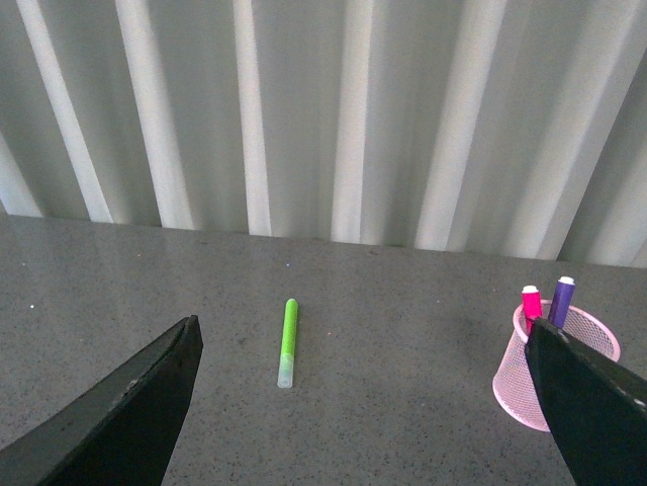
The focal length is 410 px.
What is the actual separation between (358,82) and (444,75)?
4.69 inches

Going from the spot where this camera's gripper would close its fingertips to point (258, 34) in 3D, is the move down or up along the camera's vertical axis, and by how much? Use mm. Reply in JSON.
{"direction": "up", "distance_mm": 295}

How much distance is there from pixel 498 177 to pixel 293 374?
0.446 m

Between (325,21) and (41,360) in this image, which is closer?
(41,360)

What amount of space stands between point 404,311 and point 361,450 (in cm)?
21.4

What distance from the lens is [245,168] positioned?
2.095ft

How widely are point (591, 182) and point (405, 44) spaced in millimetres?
364

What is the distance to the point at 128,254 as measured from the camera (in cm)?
63.2

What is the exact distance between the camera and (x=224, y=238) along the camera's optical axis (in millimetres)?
689

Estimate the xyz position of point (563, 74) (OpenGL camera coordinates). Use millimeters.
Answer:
(326, 236, -542)

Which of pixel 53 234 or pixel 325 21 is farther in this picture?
pixel 53 234

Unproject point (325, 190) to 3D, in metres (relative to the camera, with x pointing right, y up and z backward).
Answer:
(0.003, 0.096, -0.672)

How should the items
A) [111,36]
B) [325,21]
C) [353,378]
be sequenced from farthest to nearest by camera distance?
[111,36], [325,21], [353,378]

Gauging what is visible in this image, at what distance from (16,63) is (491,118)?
70.2cm

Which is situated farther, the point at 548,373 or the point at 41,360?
the point at 41,360

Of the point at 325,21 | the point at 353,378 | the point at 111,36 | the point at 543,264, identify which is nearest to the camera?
the point at 353,378

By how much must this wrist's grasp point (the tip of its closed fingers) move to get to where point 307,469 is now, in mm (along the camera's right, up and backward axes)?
(-22, -171, -248)

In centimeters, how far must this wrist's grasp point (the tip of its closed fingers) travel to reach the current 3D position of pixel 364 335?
40.6

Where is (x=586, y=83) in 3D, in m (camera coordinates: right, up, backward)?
(0.348, 0.218, -0.528)

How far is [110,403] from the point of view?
0.068 meters

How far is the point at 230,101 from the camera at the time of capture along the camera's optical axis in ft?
2.008

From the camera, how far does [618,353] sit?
1.153 feet

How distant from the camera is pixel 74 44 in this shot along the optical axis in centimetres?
56.2

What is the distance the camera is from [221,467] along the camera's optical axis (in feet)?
1.141

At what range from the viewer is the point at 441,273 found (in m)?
0.625

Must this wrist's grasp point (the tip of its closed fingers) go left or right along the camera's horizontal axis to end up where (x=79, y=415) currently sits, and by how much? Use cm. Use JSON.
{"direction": "left", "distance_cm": 4.9}

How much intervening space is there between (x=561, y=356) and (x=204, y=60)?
62.1 centimetres
